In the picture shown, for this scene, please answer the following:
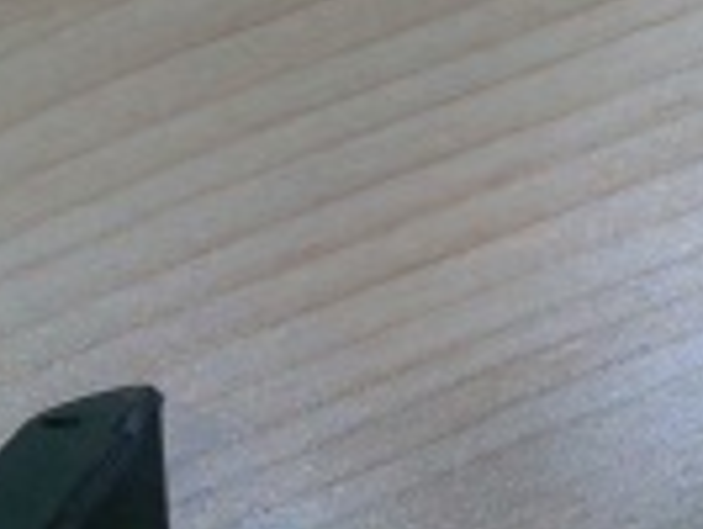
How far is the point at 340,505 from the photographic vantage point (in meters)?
0.110

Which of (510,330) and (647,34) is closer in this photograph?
(510,330)

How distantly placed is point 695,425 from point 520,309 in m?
0.022

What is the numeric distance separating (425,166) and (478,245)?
0.042ft

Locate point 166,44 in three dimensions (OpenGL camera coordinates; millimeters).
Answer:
(-23, 27, -148)

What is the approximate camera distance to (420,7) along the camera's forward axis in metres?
0.151

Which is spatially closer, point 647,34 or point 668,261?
point 668,261

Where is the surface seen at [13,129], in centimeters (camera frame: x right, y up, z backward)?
(-4.0, 1.6, -14.1)

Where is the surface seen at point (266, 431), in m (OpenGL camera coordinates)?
(-0.008, -0.017, -0.115)

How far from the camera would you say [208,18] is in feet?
0.496

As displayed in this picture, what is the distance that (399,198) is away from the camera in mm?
132

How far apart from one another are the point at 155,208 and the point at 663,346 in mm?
59

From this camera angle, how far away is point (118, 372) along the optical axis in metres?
0.120

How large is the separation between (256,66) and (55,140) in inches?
1.02

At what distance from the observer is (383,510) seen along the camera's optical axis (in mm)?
109

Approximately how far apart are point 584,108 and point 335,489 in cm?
5.8

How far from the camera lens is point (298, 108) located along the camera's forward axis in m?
0.141

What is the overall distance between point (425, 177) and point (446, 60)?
0.019m

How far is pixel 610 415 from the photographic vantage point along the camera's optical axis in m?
0.115

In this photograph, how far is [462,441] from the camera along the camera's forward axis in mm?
114
